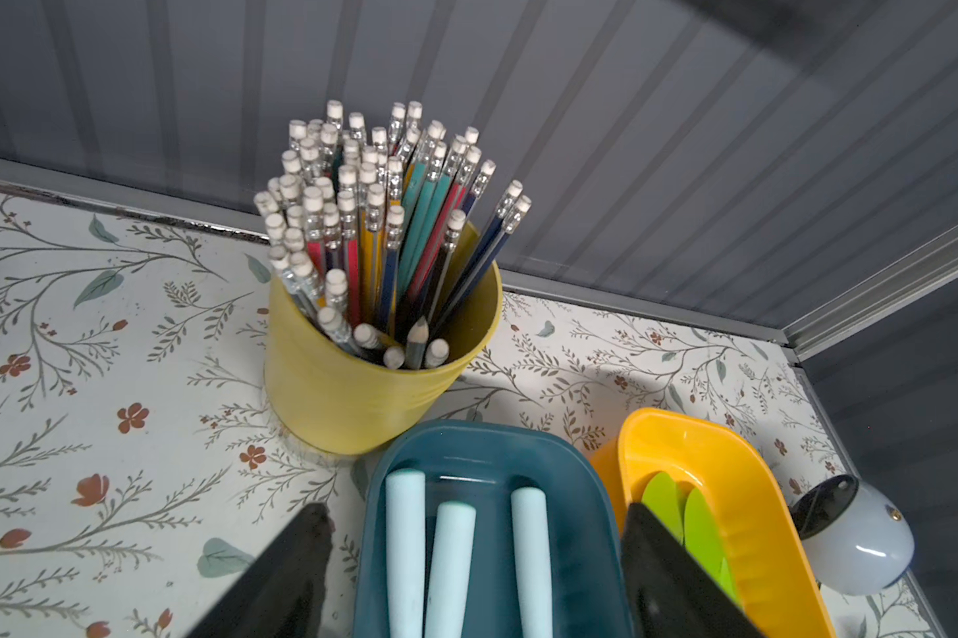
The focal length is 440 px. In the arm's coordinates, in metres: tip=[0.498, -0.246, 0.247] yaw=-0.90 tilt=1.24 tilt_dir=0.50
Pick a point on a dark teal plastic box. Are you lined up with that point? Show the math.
Dark teal plastic box: at (475, 459)
Where the gripper would land if lowered straight down: (301, 632)
Error right in the image ≈ 0.097 m
Error up in the image ≈ 0.097 m
Image right, in the arm's axes = (cos(yaw), sin(yaw)) = (cos(-0.90), sin(-0.90)) = (0.622, -0.783)
Image up, in the arm's axes = (-sin(yaw), cos(yaw)) = (0.783, 0.622)
Move = error right × image right + error up × image up = 0.097 × (0.622, -0.783) + 0.097 × (0.783, 0.622) = (0.136, -0.016) m
Goal = tip + move = (0.498, -0.246) + (0.136, -0.016) = (0.634, -0.262) m
Distance to move = √(0.136² + (-0.016)²) = 0.137 m
Lined up (within 0.02 m)? 0.137 ≥ 0.02, so no
